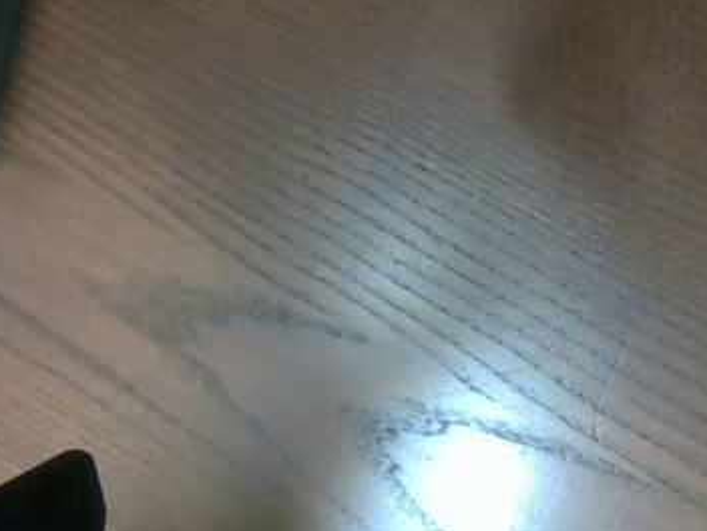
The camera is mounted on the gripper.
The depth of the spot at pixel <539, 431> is 219 mm.
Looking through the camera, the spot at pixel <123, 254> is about 256 mm away.
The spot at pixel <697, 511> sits 208 mm from the camera.
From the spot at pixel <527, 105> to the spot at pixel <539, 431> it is 109 mm.
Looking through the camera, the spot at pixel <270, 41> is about 212 mm away.
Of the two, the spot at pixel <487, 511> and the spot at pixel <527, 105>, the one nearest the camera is the spot at pixel <527, 105>.
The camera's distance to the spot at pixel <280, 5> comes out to 207 mm.
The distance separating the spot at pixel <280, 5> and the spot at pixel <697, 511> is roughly 214 mm.
